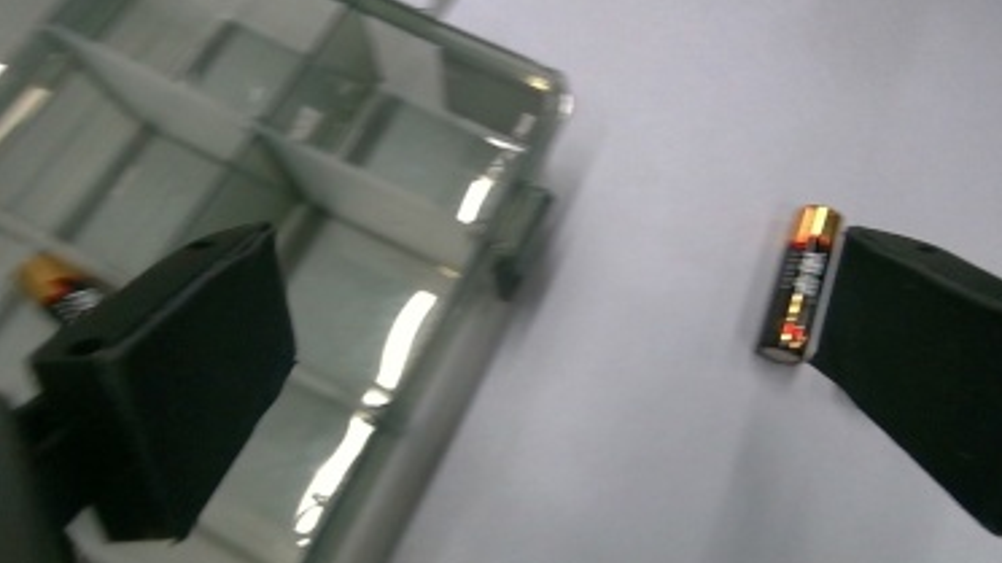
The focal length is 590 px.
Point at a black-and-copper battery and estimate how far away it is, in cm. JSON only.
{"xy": [785, 332], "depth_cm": 17.0}
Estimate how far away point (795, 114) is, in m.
0.204
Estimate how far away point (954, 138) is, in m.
0.205
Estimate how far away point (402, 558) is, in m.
0.156
